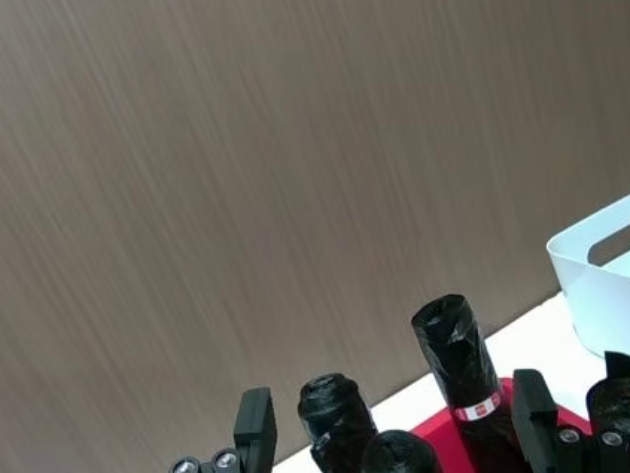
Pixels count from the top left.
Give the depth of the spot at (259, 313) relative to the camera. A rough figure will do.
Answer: 0.56 metres.
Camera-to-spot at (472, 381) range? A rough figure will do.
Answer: 0.40 metres.
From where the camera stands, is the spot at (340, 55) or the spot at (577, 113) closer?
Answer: The spot at (340, 55).
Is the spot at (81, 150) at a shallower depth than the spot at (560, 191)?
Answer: Yes.
